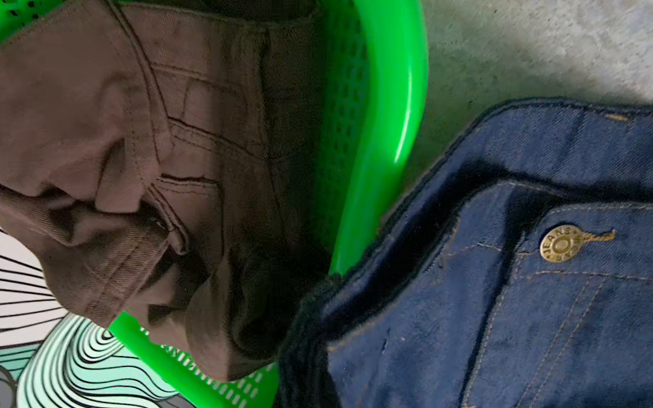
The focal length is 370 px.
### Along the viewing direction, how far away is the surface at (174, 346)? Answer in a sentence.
The surface at (174, 346) lies at roughly 33.2 cm from the camera.

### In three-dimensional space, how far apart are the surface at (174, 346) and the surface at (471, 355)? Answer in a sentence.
A straight line from the surface at (174, 346) to the surface at (471, 355) would be 25.4 cm long.

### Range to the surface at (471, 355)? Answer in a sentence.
The estimated depth of the surface at (471, 355) from the camera is 20.2 cm.

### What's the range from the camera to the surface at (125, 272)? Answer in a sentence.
In camera coordinates, the surface at (125, 272) has a depth of 24.1 cm.

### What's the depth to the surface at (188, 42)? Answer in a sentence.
In camera coordinates, the surface at (188, 42) has a depth of 20.1 cm.

